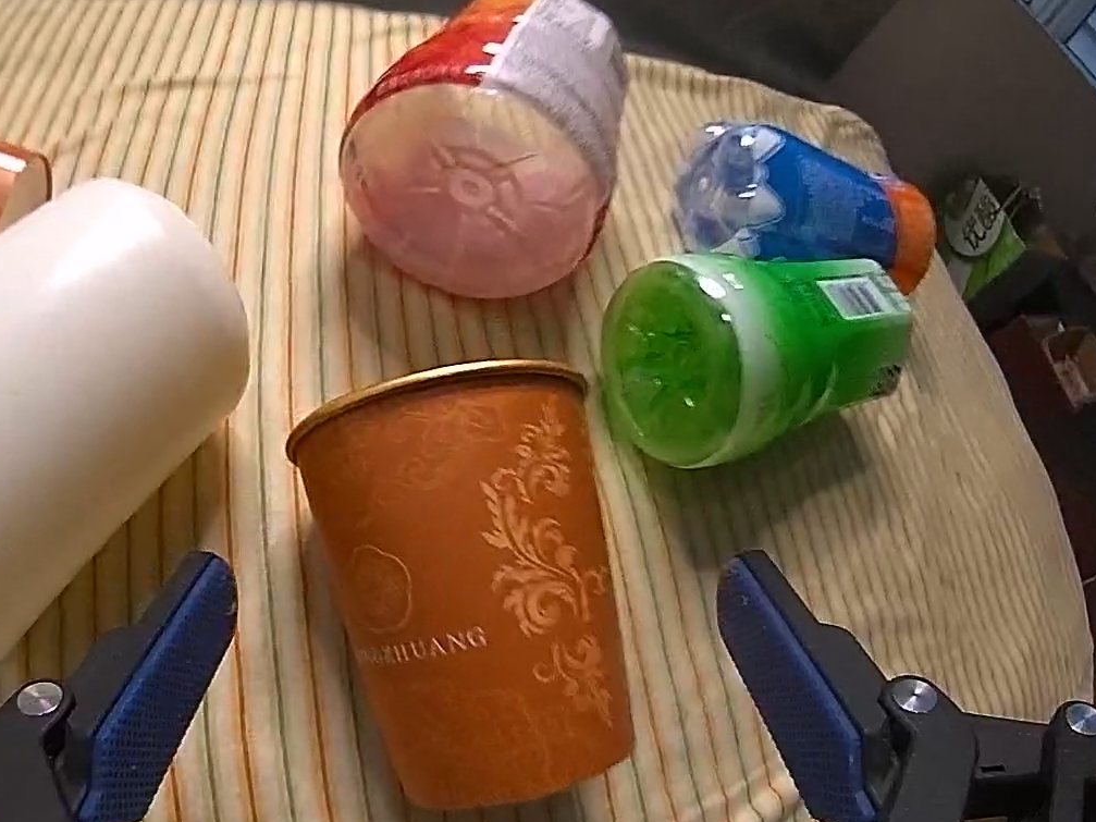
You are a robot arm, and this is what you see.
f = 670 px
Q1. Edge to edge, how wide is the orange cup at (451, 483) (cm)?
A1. around 5.4 centimetres

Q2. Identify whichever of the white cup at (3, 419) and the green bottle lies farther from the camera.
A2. the green bottle

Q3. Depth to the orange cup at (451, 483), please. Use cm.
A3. around 11.9 centimetres

